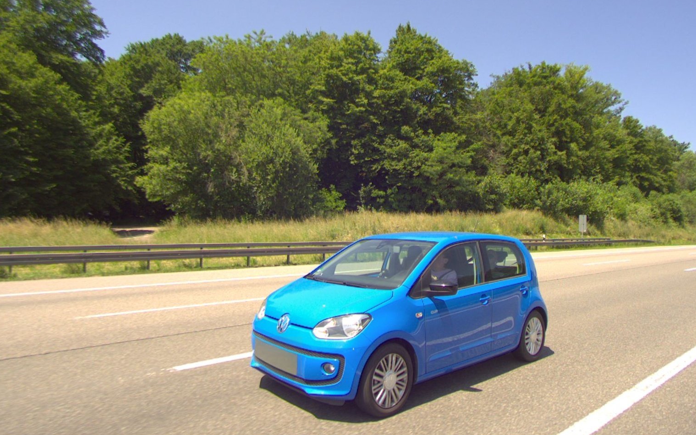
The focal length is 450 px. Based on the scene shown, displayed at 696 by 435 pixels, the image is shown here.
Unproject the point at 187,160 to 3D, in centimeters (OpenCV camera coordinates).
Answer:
(-1159, -396, 3278)

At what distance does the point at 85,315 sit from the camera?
7.93 metres

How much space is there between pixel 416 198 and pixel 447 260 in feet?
120

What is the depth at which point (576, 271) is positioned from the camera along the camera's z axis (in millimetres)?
17247

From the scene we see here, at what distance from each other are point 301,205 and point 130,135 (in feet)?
92.3

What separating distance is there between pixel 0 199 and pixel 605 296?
3230 cm

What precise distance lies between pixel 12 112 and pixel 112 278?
963 inches

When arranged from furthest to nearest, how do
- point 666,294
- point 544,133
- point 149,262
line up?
point 544,133 > point 149,262 > point 666,294

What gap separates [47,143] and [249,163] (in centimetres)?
1453

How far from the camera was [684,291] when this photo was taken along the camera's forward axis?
11.2m

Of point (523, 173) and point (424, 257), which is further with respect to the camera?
point (523, 173)

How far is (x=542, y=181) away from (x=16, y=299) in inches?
2072

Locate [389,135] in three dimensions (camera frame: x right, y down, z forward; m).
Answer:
(3.65, -6.83, 39.88)

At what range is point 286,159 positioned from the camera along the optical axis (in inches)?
1259

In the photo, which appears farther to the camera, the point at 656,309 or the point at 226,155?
the point at 226,155

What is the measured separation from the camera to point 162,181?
103 feet

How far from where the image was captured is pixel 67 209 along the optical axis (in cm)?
3205

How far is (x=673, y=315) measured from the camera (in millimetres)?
8085

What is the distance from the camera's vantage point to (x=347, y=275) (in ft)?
16.5

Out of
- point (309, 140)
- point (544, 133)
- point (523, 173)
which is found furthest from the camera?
point (523, 173)

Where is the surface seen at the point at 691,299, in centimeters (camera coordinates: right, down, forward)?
(753, 173, 1004)

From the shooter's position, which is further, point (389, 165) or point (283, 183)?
point (389, 165)

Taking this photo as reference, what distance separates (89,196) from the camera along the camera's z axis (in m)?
33.2
